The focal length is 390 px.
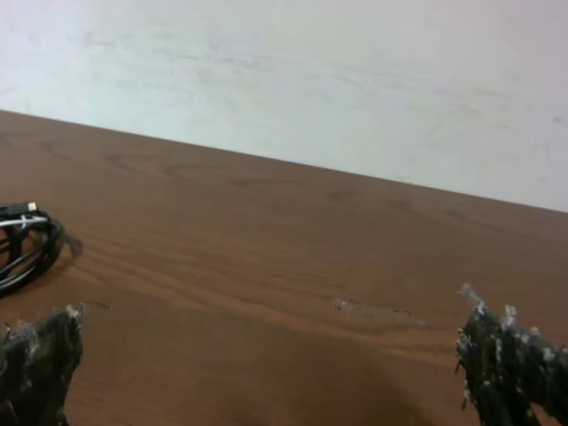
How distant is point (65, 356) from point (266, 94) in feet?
1.769

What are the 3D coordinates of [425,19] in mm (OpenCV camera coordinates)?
(183, -251, 505)

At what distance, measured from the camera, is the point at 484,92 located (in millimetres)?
539

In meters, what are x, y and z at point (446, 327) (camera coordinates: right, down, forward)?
(0.144, 0.102, 0.350)

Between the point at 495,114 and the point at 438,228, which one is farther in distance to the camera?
the point at 495,114

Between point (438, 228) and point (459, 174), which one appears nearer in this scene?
point (438, 228)

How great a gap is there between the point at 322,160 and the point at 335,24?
198 millimetres

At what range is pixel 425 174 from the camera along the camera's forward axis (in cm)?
60.7

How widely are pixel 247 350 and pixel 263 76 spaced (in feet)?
1.352

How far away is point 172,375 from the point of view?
27.0 cm

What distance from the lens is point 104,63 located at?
1.954 ft

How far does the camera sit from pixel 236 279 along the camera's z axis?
36.7 cm

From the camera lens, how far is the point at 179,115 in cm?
62.0

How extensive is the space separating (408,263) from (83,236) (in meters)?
0.349

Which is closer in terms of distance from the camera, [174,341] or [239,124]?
[174,341]

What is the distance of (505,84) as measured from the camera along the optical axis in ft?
1.741

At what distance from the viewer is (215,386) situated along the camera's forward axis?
0.879 ft
